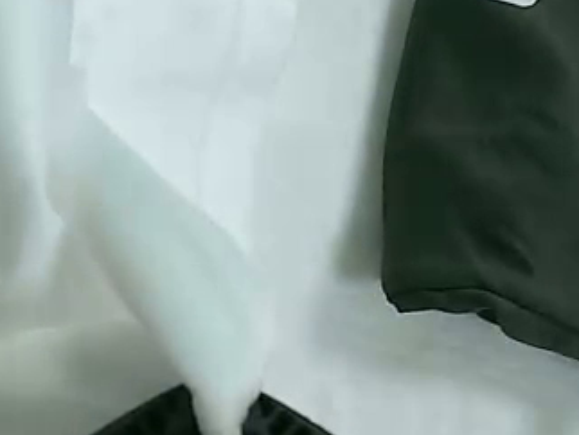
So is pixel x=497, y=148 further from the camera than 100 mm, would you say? Yes.
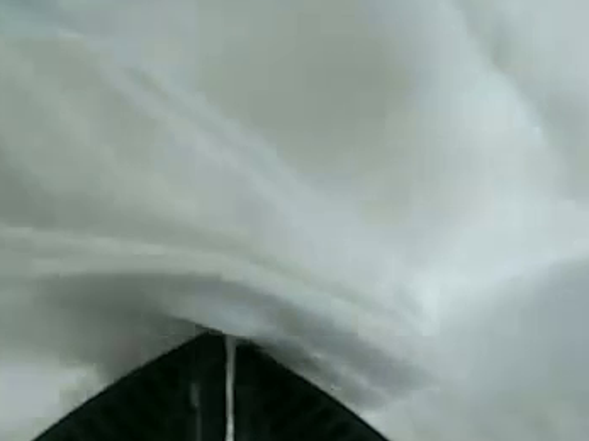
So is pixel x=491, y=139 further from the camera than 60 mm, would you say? Yes.
